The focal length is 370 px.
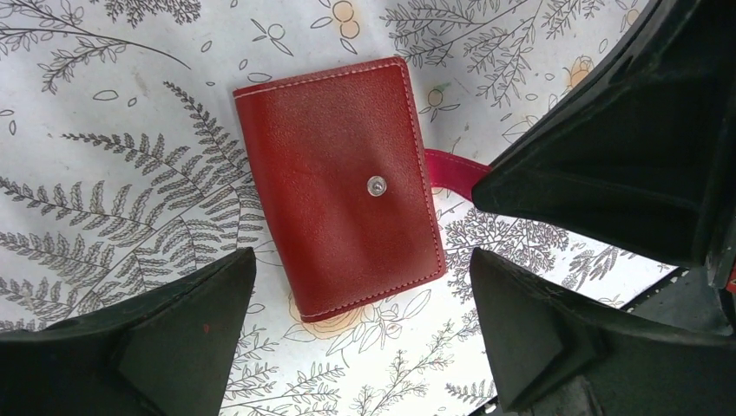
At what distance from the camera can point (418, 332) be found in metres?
0.205

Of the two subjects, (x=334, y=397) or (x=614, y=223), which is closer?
(x=614, y=223)

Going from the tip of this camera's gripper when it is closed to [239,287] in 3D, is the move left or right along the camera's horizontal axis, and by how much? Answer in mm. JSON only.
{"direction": "left", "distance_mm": 43}

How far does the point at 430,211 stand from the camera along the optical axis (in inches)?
6.89

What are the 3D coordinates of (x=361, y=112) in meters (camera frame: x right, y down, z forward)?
(-0.004, -0.043, 0.159)

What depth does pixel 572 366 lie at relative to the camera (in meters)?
0.076

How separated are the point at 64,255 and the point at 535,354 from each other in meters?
0.177

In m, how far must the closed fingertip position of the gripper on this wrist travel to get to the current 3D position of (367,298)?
0.033

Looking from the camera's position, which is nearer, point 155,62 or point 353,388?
point 155,62

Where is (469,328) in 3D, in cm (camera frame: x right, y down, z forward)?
(5.8, 6.8, 21.5)

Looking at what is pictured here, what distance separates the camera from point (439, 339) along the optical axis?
0.210 metres

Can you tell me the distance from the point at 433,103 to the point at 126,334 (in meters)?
0.160

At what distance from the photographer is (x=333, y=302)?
17.0cm

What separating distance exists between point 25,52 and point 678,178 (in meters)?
0.225

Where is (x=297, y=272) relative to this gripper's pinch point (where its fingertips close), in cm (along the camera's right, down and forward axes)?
(-3.0, 0.8, 1.6)

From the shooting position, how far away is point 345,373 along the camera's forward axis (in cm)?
19.7

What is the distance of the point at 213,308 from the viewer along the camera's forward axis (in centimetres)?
10.8

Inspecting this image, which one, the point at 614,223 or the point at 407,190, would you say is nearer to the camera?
the point at 614,223

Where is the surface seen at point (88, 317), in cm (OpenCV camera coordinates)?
(-6.0, 2.3, 7.9)

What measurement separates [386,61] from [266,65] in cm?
5.2

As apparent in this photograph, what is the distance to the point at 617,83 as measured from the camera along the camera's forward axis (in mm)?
100

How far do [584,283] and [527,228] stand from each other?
61mm

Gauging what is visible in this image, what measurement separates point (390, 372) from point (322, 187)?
11.3 cm

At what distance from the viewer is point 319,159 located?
0.158m

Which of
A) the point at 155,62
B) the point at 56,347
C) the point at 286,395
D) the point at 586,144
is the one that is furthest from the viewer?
the point at 286,395

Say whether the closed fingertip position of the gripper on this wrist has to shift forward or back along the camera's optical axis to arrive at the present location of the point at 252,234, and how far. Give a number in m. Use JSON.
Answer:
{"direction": "forward", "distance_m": 0.022}

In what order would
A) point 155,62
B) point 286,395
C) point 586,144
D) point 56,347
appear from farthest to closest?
point 286,395 > point 155,62 > point 586,144 > point 56,347
